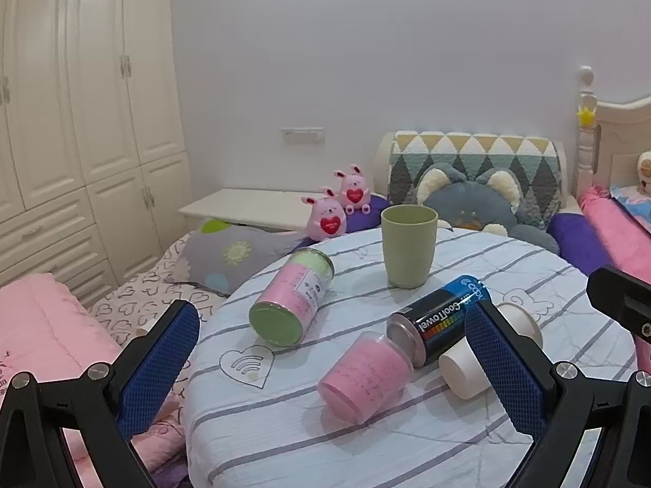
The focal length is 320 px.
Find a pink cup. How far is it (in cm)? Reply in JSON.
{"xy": [373, 371], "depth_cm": 24.9}
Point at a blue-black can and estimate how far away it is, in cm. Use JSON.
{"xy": [428, 326], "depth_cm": 28.9}
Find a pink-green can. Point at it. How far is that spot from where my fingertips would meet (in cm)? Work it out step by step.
Where the fingertips would meet: at (329, 293), depth ≈ 13.1 cm
Pink-green can: at (283, 312), depth ≈ 33.1 cm
Ahead = object depth - fingertip depth = 33.1 - 13.1 = 20.0 cm
Right of the fingertips ≈ -5.0 cm
Down from the fingertips ≈ 7.6 cm
Total distance = sqrt(ahead^2 + right^2 + down^2) = sqrt(20.0^2 + (-5.0)^2 + 7.6^2) = 22.0 cm
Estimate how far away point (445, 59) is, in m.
1.166
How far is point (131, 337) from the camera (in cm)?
93.5
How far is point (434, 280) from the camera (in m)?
0.449
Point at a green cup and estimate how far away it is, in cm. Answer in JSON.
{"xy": [408, 227], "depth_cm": 40.8}
